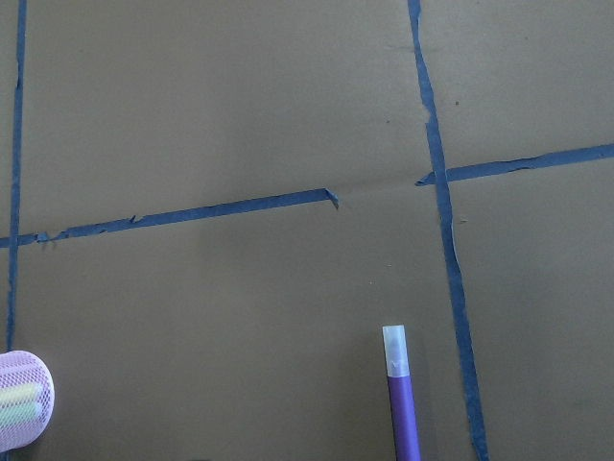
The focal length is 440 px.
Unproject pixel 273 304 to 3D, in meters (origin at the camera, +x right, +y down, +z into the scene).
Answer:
(-0.028, 0.061, 0.356)

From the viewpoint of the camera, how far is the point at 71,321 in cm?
39.5

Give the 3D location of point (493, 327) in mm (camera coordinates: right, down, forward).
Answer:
(133, 70, 318)

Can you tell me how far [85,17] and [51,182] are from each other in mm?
175

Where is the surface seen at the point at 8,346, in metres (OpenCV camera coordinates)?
(-0.275, 0.107, 0.405)

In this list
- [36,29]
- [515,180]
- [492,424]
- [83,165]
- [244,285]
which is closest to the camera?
[492,424]

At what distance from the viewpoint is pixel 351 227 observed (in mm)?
353

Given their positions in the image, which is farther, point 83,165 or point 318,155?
point 83,165

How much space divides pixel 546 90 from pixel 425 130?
0.093 meters

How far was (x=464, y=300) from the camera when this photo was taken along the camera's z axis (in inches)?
12.79

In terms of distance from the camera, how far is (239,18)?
41.0 centimetres

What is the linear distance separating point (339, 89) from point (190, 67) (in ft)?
0.474

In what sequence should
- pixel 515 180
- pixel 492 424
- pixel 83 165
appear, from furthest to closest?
pixel 83 165 > pixel 515 180 > pixel 492 424

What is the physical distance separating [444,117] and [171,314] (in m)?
0.276

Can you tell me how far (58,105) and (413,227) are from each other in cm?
36.5

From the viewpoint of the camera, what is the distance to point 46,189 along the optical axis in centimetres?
42.5

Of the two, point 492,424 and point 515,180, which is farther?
point 515,180

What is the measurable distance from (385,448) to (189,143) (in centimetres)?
29.6

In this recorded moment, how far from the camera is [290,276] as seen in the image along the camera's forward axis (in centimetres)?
35.7

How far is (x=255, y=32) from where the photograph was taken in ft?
1.324

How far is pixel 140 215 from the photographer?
0.398 m

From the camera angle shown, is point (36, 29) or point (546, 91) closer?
point (546, 91)

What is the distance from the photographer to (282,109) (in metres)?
0.384
